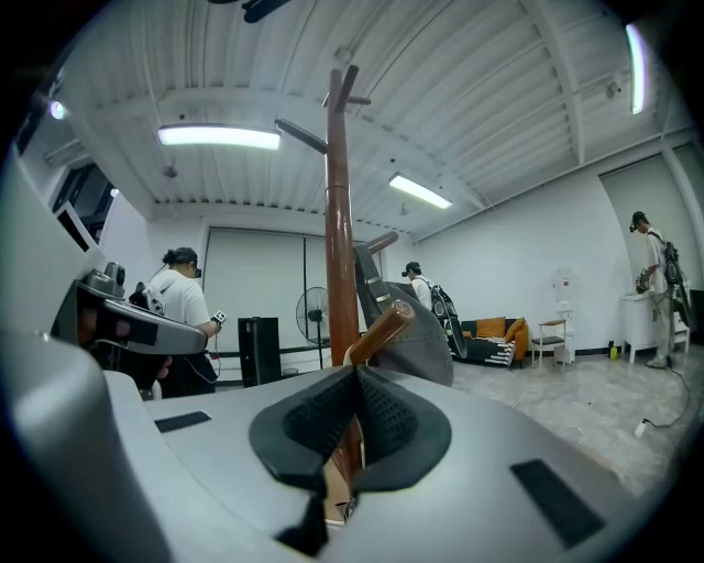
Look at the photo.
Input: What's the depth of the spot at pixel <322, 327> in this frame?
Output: I'd say 2.90 meters.
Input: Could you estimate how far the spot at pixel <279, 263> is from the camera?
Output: About 3.66 meters from the camera.
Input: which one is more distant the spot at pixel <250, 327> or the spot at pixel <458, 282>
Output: Probably the spot at pixel <458, 282>.
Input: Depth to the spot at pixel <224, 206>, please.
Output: Approximately 2.89 meters.
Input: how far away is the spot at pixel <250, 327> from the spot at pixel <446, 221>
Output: I'd say 5.05 meters.
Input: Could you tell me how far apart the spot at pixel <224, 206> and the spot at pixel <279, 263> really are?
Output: approx 1.78 meters
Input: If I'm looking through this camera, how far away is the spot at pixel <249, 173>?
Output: Depth: 2.26 meters.
